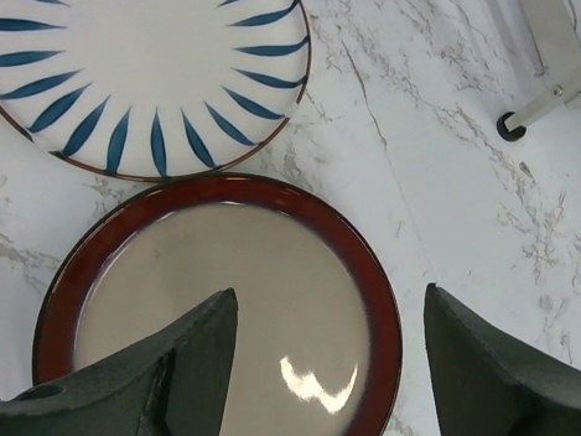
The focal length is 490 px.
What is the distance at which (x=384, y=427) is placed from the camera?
0.903 feet

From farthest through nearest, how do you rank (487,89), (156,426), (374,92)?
(487,89) > (374,92) > (156,426)

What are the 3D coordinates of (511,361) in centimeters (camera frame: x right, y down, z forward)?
(4.1, 2.6, 8.5)

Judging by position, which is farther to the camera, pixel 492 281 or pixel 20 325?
pixel 492 281

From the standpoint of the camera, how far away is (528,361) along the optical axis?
8.5cm

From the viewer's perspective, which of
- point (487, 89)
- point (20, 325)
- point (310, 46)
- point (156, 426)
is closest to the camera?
point (156, 426)

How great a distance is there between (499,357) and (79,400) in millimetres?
71

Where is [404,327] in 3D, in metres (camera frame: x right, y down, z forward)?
(0.077, 0.074, 0.319)

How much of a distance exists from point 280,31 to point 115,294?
0.205m

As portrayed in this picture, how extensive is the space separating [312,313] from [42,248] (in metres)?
0.161

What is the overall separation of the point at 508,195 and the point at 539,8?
13.5 cm

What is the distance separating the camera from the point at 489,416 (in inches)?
3.29

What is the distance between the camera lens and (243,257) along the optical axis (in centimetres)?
30.0

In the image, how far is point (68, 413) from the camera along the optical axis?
0.193ft

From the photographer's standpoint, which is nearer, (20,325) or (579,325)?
(20,325)

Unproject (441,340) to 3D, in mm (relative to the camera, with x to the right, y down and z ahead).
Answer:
(39, 32, 122)

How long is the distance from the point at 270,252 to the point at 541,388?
23.9cm

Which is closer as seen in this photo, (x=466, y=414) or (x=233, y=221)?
(x=466, y=414)

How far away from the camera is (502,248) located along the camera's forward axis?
1.149ft

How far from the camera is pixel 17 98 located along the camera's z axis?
11.64 inches

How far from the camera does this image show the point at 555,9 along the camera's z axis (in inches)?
12.69

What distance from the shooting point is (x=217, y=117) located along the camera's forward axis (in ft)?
1.048

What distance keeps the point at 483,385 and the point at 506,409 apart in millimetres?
11
